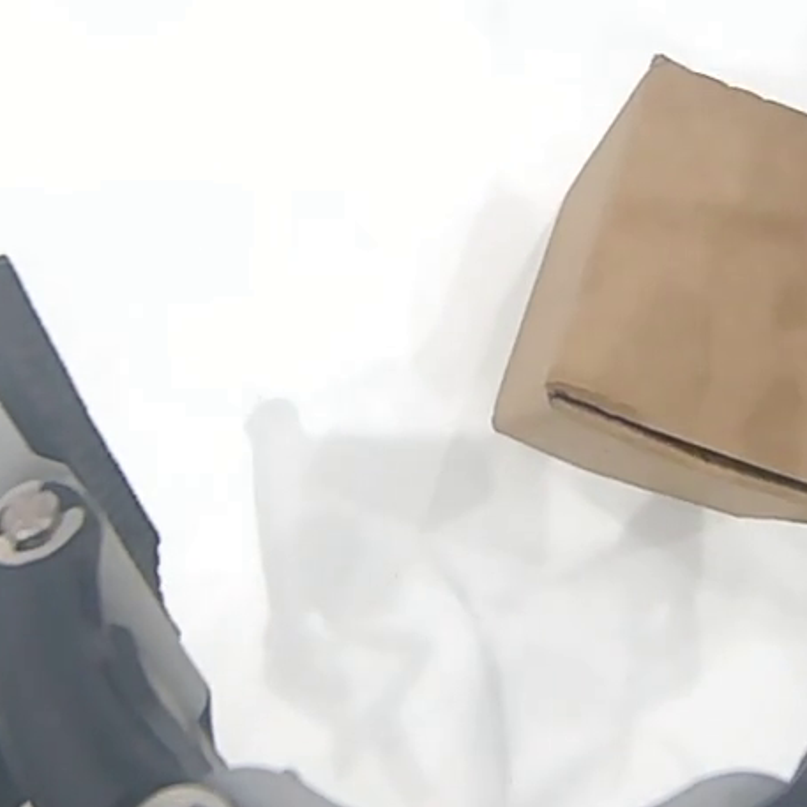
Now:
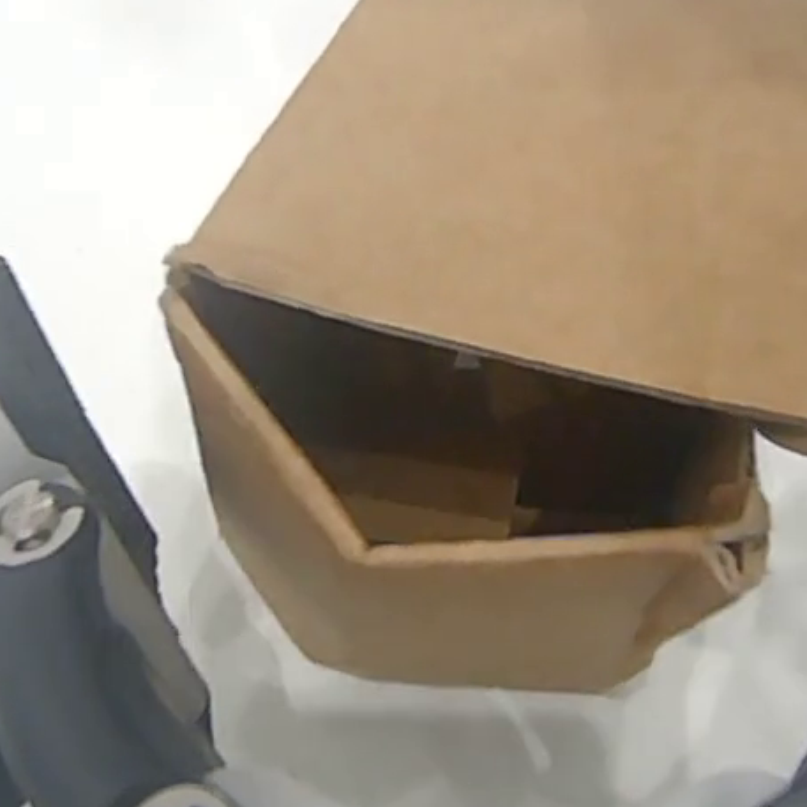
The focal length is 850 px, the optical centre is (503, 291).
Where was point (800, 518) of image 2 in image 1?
out of view
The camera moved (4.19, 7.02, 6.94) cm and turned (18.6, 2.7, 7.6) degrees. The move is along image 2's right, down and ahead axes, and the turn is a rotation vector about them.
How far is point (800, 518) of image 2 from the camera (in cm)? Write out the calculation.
Same point in image 1: out of view, so can't triangulate
Depth ≈ 16.6 cm
